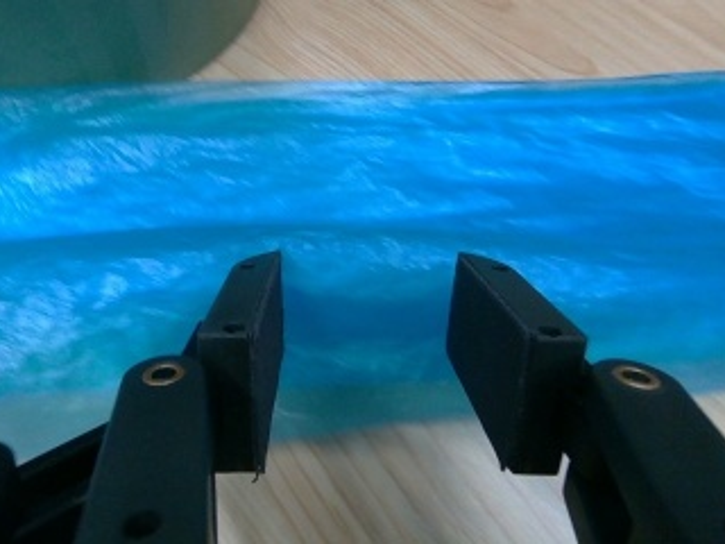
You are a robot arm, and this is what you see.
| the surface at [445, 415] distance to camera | 12.5 cm |
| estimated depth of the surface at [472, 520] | 11.6 cm |
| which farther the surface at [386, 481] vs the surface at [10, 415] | the surface at [386, 481] |
